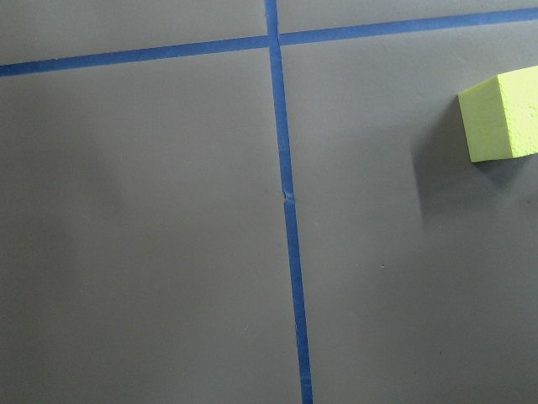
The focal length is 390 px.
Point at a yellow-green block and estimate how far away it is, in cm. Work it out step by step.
Position in the image: (499, 107)
Endpoints: (496, 75), (512, 156)
Apparent size = √((512 − 496)² + (156 − 75)²) = 83 px
Real size ≈ 5.8 cm
Distance = focal length × real size ÷ apparent size = 390 × 5.8 ÷ 83 = 27.3 cm
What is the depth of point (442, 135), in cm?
33.4
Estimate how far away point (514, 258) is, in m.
0.341
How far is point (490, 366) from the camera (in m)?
0.349
